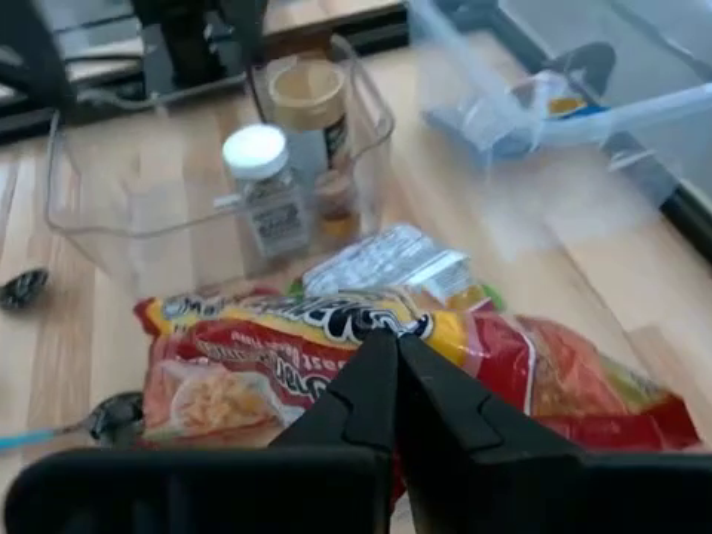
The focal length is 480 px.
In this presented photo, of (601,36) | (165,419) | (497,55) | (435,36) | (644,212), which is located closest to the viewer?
(165,419)

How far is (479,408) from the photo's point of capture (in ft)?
0.23

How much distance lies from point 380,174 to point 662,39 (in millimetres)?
244

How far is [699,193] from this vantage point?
41.2cm

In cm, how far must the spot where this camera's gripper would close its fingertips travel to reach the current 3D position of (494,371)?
2.7

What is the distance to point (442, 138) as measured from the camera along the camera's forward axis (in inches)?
19.40

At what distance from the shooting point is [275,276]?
412 millimetres

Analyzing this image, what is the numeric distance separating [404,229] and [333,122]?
0.335ft

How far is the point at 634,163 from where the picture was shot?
335 millimetres

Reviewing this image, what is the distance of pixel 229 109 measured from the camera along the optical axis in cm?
55.9

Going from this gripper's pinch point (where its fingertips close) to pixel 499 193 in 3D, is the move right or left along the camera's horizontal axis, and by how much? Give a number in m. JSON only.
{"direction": "right", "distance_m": 0.099}

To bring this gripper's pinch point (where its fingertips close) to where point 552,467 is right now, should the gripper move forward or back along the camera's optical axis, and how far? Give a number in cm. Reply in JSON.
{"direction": "back", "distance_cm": 7.0}

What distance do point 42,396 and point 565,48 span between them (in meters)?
0.58

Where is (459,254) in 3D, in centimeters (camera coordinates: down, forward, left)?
(-0.9, 36.0, -7.7)

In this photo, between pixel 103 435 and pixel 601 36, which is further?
pixel 601 36

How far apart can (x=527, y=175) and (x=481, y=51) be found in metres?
0.33

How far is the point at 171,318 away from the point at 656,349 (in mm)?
345

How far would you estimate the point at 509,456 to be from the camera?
0.06 metres

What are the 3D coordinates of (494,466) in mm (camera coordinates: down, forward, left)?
(21, 52, -15)

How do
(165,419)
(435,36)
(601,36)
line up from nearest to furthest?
1. (165,419)
2. (435,36)
3. (601,36)

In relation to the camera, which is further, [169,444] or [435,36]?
[435,36]

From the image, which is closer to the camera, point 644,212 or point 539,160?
point 539,160

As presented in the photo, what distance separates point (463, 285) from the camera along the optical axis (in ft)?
1.16

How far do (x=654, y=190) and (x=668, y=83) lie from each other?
0.297 feet

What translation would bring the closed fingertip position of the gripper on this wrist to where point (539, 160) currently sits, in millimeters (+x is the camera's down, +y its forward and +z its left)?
(-89, 211, -112)

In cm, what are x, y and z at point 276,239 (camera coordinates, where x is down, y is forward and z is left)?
(-2.2, 39.1, 6.4)

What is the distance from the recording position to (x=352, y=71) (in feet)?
1.34
